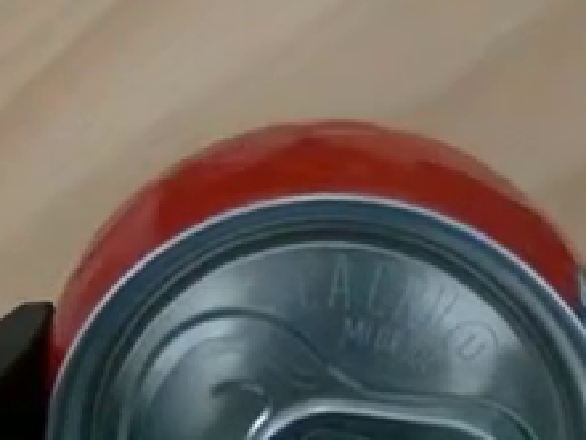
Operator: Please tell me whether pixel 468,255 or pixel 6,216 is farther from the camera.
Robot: Of pixel 468,255 and pixel 6,216, the one sitting further away is pixel 6,216.
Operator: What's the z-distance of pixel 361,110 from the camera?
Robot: The distance between the lens and pixel 361,110 is 21.3 cm.
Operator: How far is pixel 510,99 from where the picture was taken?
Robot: The z-distance from the camera to pixel 510,99 is 21.2 cm.
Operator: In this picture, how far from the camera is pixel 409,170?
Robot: In camera coordinates, pixel 409,170 has a depth of 8.6 cm.
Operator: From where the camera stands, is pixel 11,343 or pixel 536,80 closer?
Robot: For pixel 11,343 versus pixel 536,80, closer to the camera is pixel 11,343.
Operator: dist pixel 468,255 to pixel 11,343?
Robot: The direct distance between pixel 468,255 and pixel 11,343 works out to 4.8 cm.
